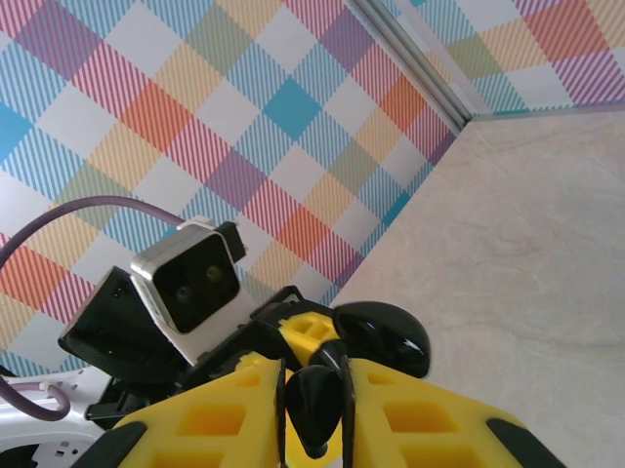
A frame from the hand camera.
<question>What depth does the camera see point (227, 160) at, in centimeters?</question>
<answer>About 71.3 centimeters</answer>
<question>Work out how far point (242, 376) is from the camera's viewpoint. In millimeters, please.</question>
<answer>About 80 millimeters</answer>
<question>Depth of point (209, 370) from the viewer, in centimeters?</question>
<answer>About 19.5 centimeters</answer>
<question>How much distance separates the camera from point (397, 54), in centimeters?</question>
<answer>About 77.8 centimeters</answer>
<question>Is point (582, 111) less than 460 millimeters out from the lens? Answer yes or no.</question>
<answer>No</answer>
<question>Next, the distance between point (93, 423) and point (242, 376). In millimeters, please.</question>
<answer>About 303 millimeters</answer>
